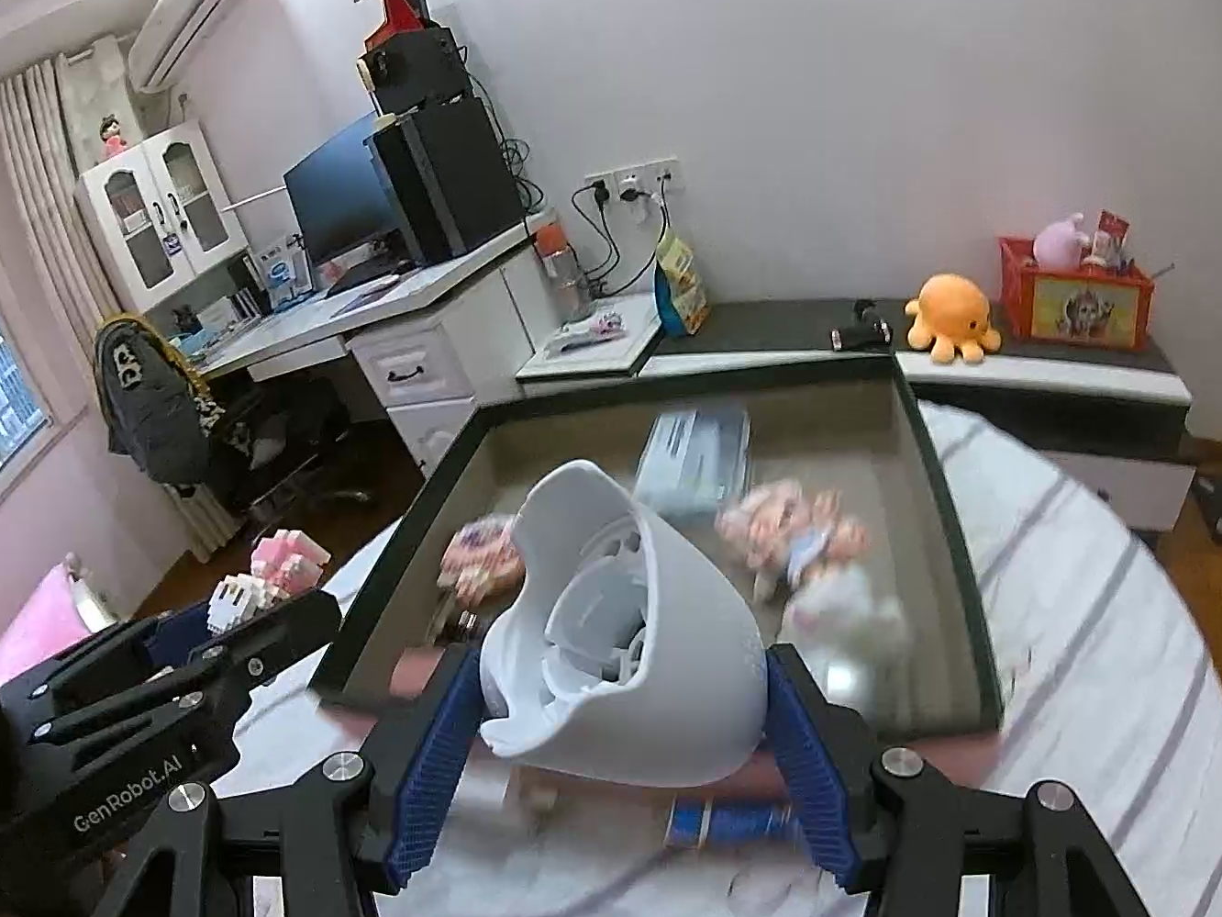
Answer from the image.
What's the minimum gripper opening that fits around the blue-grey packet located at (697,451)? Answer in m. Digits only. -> 0.061
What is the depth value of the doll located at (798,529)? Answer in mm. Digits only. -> 239
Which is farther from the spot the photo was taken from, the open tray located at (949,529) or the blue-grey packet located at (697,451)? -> blue-grey packet
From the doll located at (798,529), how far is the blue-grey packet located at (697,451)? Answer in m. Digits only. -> 0.090
